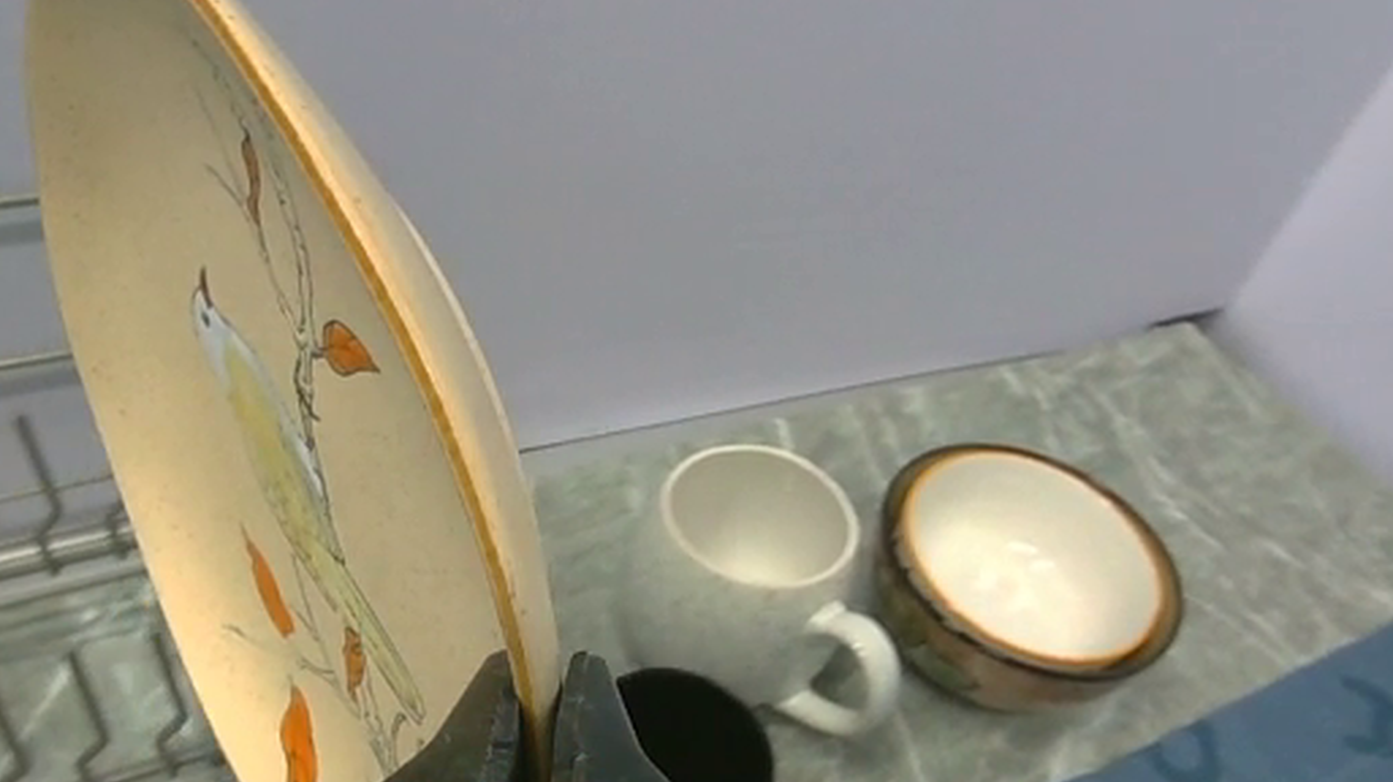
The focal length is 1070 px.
[request] For the dark mug at column 704, row 739 to end up at the brown-rimmed bowl at column 1030, row 590, does it shift right or left?
[reply] Right.
[request] In the image, is the dark mug at column 704, row 739 up or down from the brown-rimmed bowl at column 1030, row 590?
[reply] Down.
[request] Toward the dark mug at column 704, row 739, does the white mug at column 745, row 541 need to move up or down in the image?
[reply] Down.
[request] If the fingers spread to 8 inches, is the brown-rimmed bowl at column 1030, row 590 too wide for them?
[reply] No.
